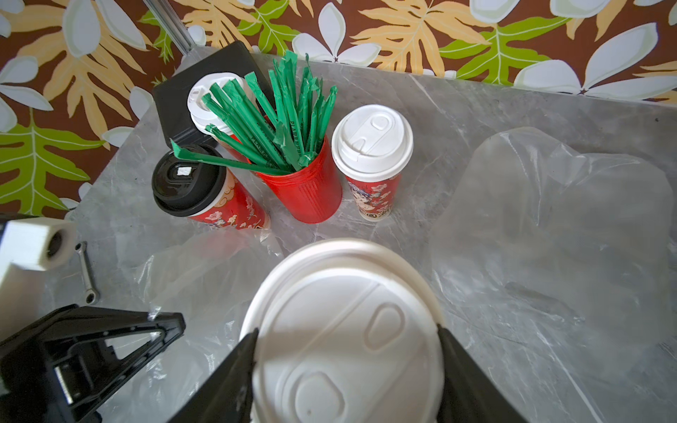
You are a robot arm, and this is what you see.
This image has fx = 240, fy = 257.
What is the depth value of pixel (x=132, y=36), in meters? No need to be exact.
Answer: That's 0.60 meters.
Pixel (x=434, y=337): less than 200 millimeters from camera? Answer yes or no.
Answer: Yes
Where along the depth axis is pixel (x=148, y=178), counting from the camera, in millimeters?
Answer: Pixel (x=148, y=178) sits about 525 millimeters away.
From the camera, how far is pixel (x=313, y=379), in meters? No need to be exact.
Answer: The camera is 0.09 meters from pixel (x=313, y=379).
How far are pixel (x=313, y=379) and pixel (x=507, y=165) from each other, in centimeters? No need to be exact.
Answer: Close to 39 centimeters.
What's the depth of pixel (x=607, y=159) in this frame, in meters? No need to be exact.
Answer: I'd say 0.31 meters.
